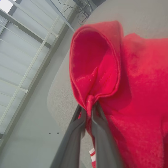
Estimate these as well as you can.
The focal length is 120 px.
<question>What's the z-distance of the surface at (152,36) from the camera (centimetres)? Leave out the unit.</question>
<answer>17.5</answer>
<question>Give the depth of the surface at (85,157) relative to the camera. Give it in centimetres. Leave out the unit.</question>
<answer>19.0</answer>
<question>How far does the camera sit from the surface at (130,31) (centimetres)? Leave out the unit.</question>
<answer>22.9</answer>
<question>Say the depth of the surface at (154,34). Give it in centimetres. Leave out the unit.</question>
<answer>17.3</answer>
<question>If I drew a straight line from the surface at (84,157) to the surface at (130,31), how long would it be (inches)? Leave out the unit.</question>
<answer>9.9</answer>
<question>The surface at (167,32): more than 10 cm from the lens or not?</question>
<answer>Yes</answer>
